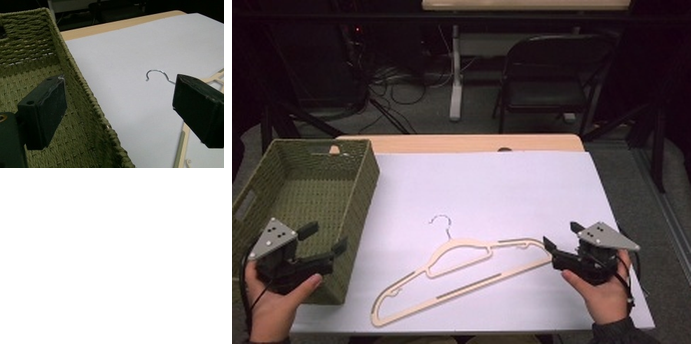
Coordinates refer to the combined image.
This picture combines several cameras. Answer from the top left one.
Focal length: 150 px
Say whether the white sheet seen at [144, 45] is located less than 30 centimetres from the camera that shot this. No.
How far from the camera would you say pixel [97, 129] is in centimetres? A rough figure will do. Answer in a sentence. The distance from the camera to pixel [97, 129] is 15 centimetres.
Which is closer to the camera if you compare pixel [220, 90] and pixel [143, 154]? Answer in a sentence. When pixel [220, 90] and pixel [143, 154] are compared by distance to the camera, the closer is pixel [143, 154].
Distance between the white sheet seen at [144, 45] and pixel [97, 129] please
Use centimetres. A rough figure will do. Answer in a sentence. The segment joining the white sheet seen at [144, 45] and pixel [97, 129] has a length of 35 centimetres.
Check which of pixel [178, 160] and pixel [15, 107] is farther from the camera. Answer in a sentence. Of pixel [178, 160] and pixel [15, 107], the more distant from the viewpoint is pixel [15, 107].
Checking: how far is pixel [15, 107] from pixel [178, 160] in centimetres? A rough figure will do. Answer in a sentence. The segment joining pixel [15, 107] and pixel [178, 160] has a length of 28 centimetres.
